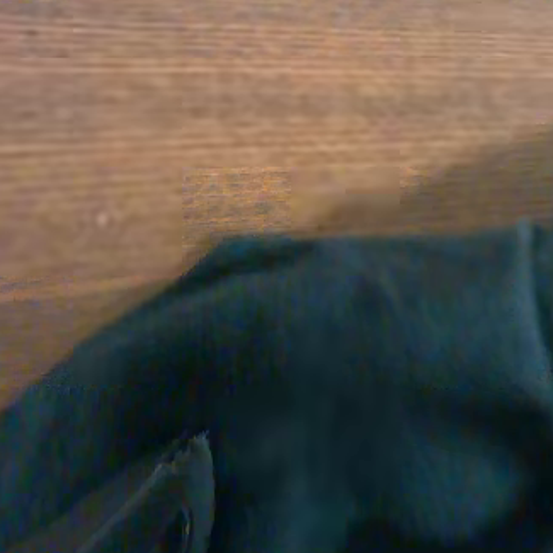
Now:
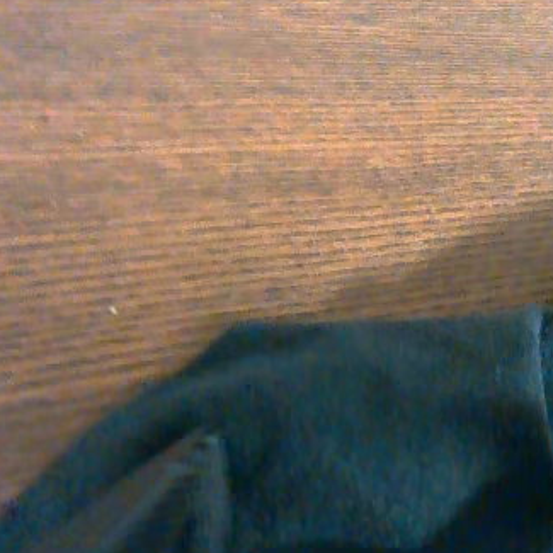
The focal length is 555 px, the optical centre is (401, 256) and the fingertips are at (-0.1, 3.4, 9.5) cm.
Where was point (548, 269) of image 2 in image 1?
[538, 200]
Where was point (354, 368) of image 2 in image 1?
[346, 287]
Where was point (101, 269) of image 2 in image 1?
[90, 180]
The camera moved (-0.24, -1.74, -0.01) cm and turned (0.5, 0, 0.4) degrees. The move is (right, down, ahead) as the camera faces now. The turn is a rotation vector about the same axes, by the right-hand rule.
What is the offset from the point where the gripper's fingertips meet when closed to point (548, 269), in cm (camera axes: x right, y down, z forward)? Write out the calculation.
Match in image 1: (538, 200)
Lens distortion: small
Corrected for the turn = (538, 200) rotated by (-0.5, 0, -0.4) degrees = (538, 204)
Disparity in y = 204 - 269 = -65 px
Pixels from centre = 204 - 256 = -52 px
Depth = (focal length * move down - pixels from centre * move ahead) / disparity = (555 * (-1.74) - (-52) * (-0.01)) / (-65) = (-965.7 - 0.52) / (-65) = -966.22 / (-65) = 14.9 cm
Right of the camera = (x - centre x) * depth / focal length = (548 - 401) * 14.9 / 555 = 3.9 cm
Down from the camera = (y - centre y) * depth / focal length = (269 - 256) * 14.9 / 555 = 0.3 cm
From the fingertips = (right, down, depth) - fingertips = (3.9, 0.3, 14.9) - (-0.1, 3.4, 9.5) = (4.0, -3.1, 5.4) cm
Would the fingertips close on that exact spot? no
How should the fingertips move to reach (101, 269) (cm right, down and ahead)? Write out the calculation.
Match in image 1: (90, 180)
Lens distortion: small
Corrected for the turn = (90, 180) rotated by (-0.5, 0, -0.4) degrees = (90, 187)
Disparity in y = 187 - 269 = -82 px
Pixels from centre = 187 - 256 = -69 px
Depth = (focal length * move down - pixels from centre * move ahead) / disparity = (555 * (-1.74) - (-69) * (-0.01)) / (-82) = (-965.7 - 0.69) / (-82) = -966.39 / (-82) = 11.8 cm
Right of the camera = (x - centre x) * depth / focal length = (101 - 401) * 11.8 / 555 = -6.4 cm
Down from the camera = (y - centre y) * depth / focal length = (269 - 256) * 11.8 / 555 = 0.3 cm
From the fingertips = (right, down, depth) - fingertips = (-6.4, 0.3, 11.8) - (-0.1, 3.4, 9.5) = (-6.3, -3.1, 2.3) cm
Would the fingertips close on that exact spot? no
